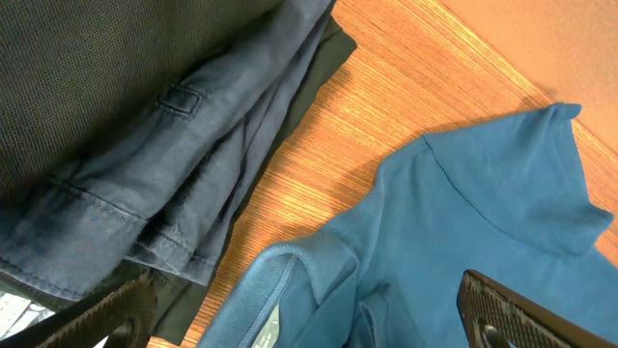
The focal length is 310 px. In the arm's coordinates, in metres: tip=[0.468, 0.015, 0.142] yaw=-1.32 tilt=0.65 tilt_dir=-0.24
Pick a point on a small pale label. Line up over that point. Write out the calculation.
Small pale label: pixel (268, 333)
Where the gripper would land: (239, 239)
Gap right in the picture ≈ 0.023 m
Gap up in the picture ≈ -0.069 m
Picture right, in the arm's axes = (cos(yaw), sin(yaw)) = (cos(-1.32), sin(-1.32)) = (0.248, -0.969)
Picture up, in the arm's axes = (-sin(yaw), cos(yaw)) = (0.969, 0.248)
Move = gap right × picture right + gap up × picture up = 0.023 × (0.248, -0.969) + (-0.069) × (0.969, 0.248) = (-0.061, -0.039) m
New position = tip + move = (0.468, 0.015) + (-0.061, -0.039) = (0.407, -0.024) m
Distance to move = √((-0.061)² + (-0.039)²) = 0.072 m
Lined up before moving (within 0.02 m)? 0.072 ≥ 0.02, so no
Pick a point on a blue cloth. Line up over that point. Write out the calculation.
Blue cloth: pixel (475, 204)
Where the gripper would land: (239, 239)
Gap right in the picture ≈ 0.231 m
Gap up in the picture ≈ 0.030 m
Picture right, in the arm's axes = (cos(yaw), sin(yaw)) = (cos(-1.32), sin(-1.32)) = (0.248, -0.969)
Picture up, in the arm's axes = (-sin(yaw), cos(yaw)) = (0.969, 0.248)
Move = gap right × picture right + gap up × picture up = 0.231 × (0.248, -0.969) + 0.030 × (0.969, 0.248) = (0.086, -0.216) m
New position = tip + move = (0.468, 0.015) + (0.086, -0.216) = (0.554, -0.201) m
Distance to move = √(0.086² + (-0.216)²) = 0.232 m
Lined up before moving (within 0.02 m)? 0.232 ≥ 0.02, so no
